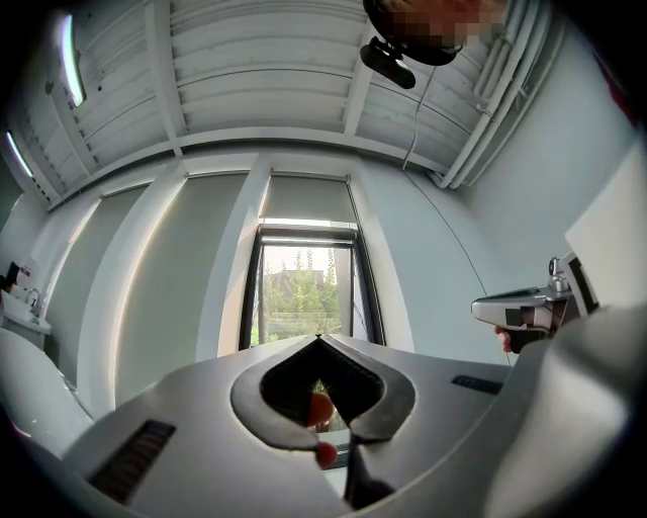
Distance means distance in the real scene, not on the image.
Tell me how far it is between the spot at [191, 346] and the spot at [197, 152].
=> approx. 1.713 meters
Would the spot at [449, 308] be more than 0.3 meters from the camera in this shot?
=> yes
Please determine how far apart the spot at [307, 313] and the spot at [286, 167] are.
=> approx. 1.290 meters
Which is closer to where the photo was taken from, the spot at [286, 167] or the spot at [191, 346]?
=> the spot at [191, 346]
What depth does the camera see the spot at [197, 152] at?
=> approx. 1.098 meters
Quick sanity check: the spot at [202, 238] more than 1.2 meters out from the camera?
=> no
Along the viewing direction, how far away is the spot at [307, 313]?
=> approx. 1.102 meters
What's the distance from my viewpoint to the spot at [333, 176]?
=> approx. 1.380 meters
